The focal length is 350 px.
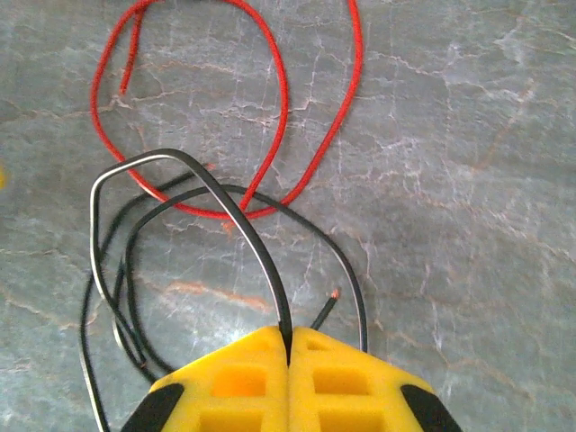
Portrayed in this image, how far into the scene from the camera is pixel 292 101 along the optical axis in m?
0.162

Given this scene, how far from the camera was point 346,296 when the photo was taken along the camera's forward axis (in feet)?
0.508

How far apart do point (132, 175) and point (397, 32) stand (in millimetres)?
142

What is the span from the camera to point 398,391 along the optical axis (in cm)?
6.1

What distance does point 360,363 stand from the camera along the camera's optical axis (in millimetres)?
71

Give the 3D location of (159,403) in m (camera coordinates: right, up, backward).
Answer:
(-0.022, -0.031, -0.057)

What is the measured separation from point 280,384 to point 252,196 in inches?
4.32

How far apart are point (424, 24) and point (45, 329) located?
248mm

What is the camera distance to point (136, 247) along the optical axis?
0.596 ft

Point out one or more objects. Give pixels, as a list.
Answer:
- black cable [263, 261]
- red cable [359, 54]

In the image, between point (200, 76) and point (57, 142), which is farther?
point (57, 142)

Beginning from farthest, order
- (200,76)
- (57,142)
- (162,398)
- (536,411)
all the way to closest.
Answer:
(57,142) → (200,76) → (536,411) → (162,398)

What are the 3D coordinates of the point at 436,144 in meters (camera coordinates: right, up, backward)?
(0.060, 0.029, -0.147)

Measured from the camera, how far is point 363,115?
0.154m

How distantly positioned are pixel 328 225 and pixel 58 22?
191mm

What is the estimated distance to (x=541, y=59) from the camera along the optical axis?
137mm

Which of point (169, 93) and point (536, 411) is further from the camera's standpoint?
point (169, 93)

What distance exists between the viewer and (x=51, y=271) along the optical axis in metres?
0.195
